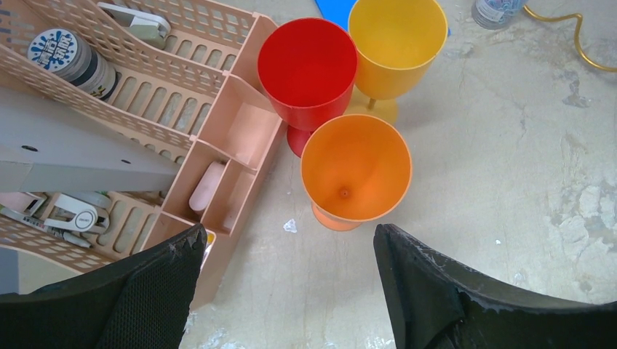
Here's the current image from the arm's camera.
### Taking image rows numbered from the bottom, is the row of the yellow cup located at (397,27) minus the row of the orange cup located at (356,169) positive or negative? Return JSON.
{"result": "positive"}

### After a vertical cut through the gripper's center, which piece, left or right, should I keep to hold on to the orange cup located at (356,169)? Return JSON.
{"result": "right"}

